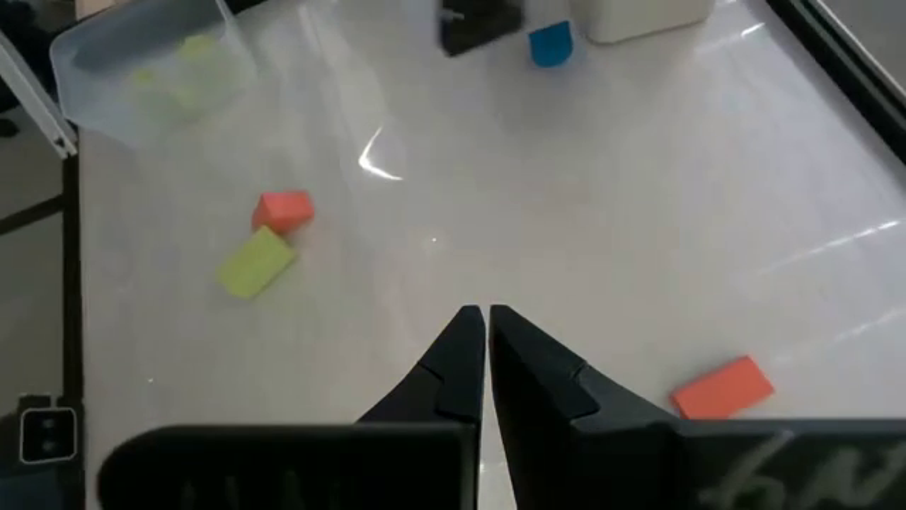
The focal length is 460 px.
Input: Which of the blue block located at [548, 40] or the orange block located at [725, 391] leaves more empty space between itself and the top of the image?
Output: The orange block
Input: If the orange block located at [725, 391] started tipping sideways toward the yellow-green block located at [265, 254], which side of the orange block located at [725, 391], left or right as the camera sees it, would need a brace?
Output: Left
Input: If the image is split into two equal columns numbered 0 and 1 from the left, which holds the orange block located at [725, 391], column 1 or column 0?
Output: Column 1
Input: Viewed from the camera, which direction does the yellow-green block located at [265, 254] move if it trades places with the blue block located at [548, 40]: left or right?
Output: Right
